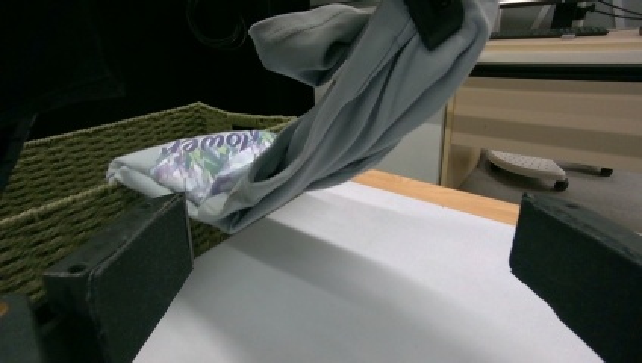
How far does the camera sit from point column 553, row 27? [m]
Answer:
1.521 meters, roughly.
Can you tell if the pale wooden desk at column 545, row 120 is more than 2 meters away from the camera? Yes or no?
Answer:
no
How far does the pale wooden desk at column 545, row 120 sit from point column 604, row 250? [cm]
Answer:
The distance is about 147.0 centimeters.
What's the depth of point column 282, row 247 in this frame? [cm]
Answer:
That's 38.9 centimeters.
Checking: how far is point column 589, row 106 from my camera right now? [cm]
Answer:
About 115.8 centimeters.
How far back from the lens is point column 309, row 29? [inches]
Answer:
Close to 6.9 inches.
